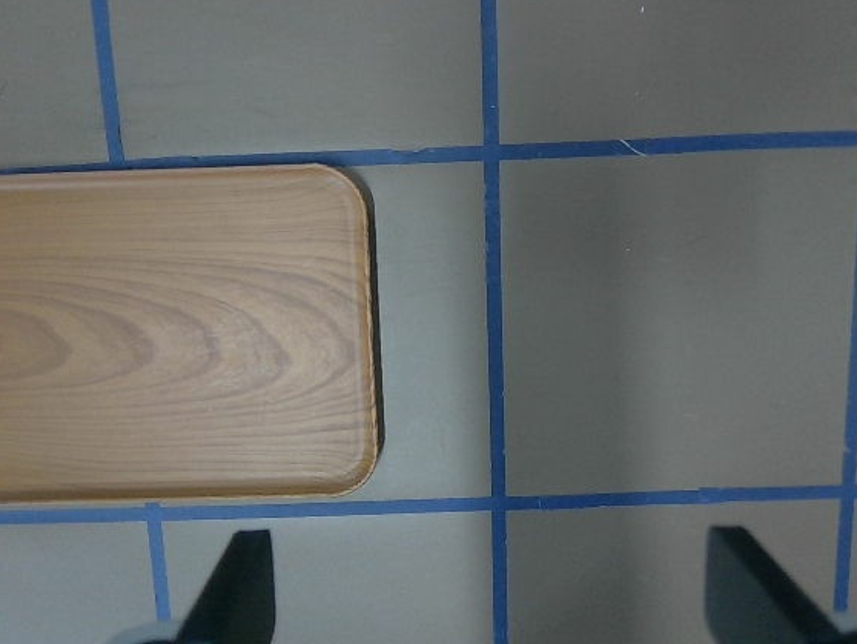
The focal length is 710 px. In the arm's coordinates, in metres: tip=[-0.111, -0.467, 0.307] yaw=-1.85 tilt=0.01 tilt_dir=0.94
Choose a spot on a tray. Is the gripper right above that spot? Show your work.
Tray: at (154, 334)
Spot straight below the gripper: (454, 322)
Offset right in the image ≈ -0.202 m
Offset up in the image ≈ -0.004 m
Image right, in the arm's axes = (cos(yaw), sin(yaw)) = (cos(-1.85), sin(-1.85)) = (-0.276, -0.961)
Image up, in the arm's axes = (-sin(yaw), cos(yaw)) = (0.961, -0.276)
Move = offset right × image right + offset up × image up = -0.202 × (-0.276, -0.961) + (-0.004) × (0.961, -0.276) = (0.052, 0.195) m
Target = tip + move = (-0.111, -0.467) + (0.052, 0.195) = (-0.059, -0.272) m
Distance to move = √(0.052² + 0.195²) = 0.202 m
Lined up (within 0.02 m)? 0.202 ≥ 0.02, so no
